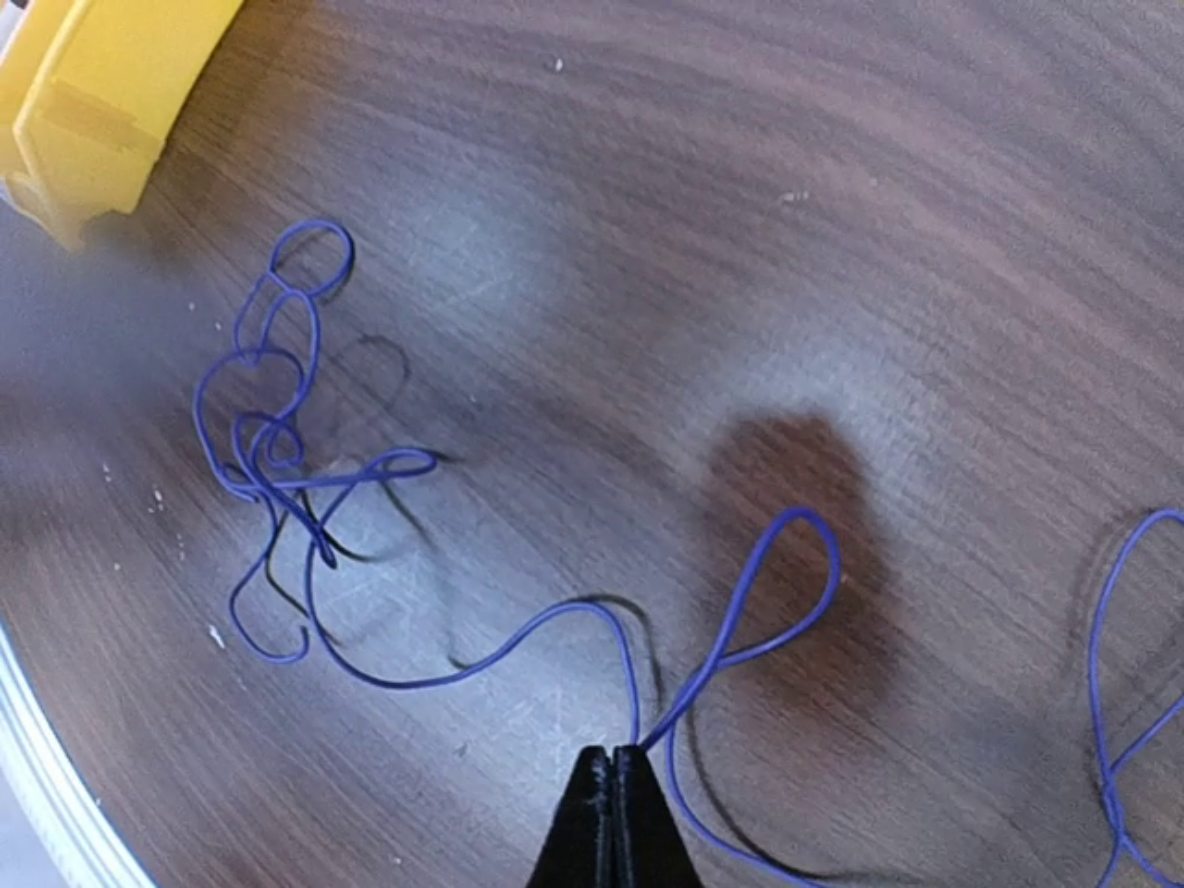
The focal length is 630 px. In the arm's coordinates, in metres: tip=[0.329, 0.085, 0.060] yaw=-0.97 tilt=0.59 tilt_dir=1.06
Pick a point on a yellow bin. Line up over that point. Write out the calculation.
Yellow bin: pixel (113, 102)
Going straight down, the gripper lands at: (673, 688)
Error right in the picture ≈ -0.210 m
Error up in the picture ≈ 0.205 m
Picture right, in the arm's axes = (cos(yaw), sin(yaw)) = (cos(-0.97), sin(-0.97)) = (0.565, -0.825)
Picture up, in the arm's axes = (-sin(yaw), cos(yaw)) = (0.825, 0.565)
Move = error right × picture right + error up × picture up = -0.210 × (0.565, -0.825) + 0.205 × (0.825, 0.565) = (0.050, 0.289) m
Goal = tip + move = (0.329, 0.085) + (0.050, 0.289) = (0.379, 0.374) m
Length of the move = √(0.050² + 0.289²) = 0.293 m
Lined up already (within 0.02 m)? 0.293 ≥ 0.02, so no
